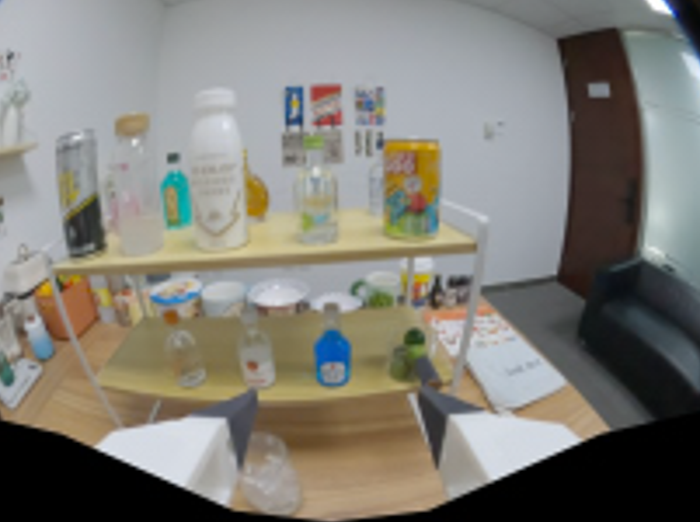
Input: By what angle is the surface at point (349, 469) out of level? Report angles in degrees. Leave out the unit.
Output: 0
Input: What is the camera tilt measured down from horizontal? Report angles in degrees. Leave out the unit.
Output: 20
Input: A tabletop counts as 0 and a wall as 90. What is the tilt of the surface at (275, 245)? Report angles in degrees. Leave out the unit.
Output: 1
